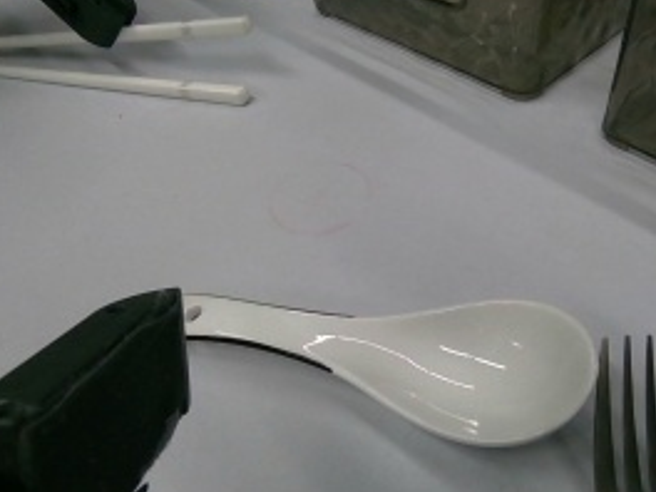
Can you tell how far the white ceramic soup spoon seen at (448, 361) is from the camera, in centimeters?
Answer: 14.5
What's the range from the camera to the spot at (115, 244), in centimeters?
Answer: 21.4
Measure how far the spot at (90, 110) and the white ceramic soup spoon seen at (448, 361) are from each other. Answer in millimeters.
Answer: 224
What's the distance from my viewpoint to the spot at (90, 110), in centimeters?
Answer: 28.1
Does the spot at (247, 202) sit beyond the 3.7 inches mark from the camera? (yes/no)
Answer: yes
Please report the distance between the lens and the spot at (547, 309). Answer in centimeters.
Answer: 13.6
